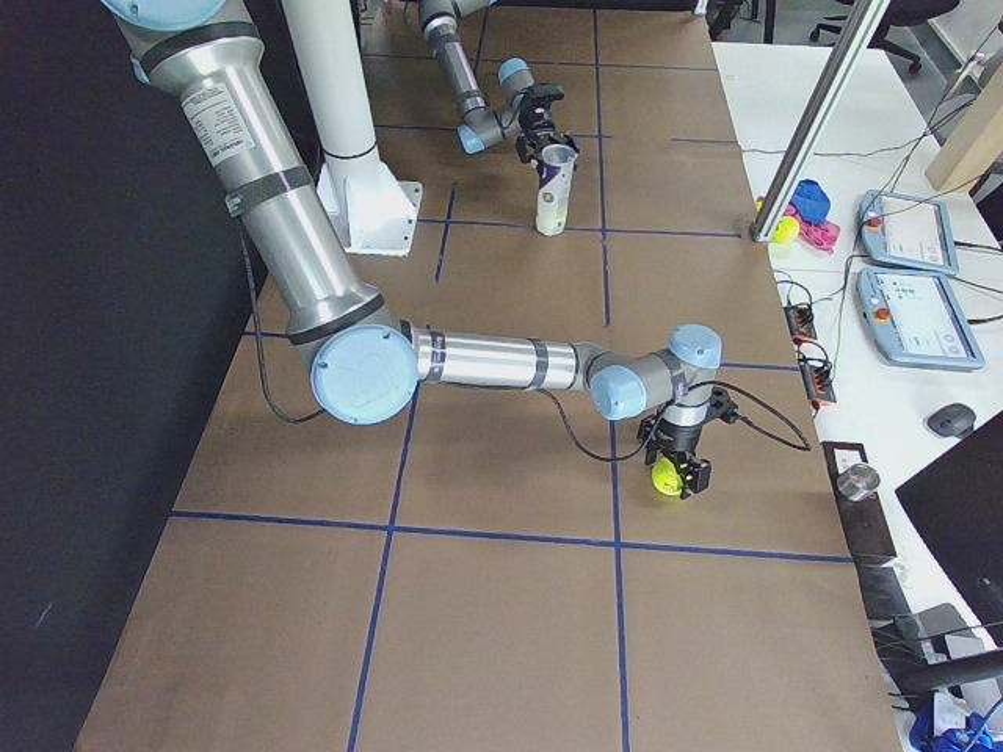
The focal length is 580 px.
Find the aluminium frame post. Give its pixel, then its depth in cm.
(854, 35), 102.9 cm
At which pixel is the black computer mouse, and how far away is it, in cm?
(952, 420), 123.0 cm
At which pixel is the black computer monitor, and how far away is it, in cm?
(956, 502), 88.1 cm
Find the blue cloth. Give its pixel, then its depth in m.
(809, 198), 1.679 m
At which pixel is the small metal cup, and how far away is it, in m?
(856, 481), 1.083 m
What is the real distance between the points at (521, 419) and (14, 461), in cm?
78.8
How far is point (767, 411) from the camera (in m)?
1.16
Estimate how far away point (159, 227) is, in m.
1.06
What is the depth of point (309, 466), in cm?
109.2
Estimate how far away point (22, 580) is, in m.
0.83
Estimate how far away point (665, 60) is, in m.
1.96
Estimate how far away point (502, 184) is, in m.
1.57
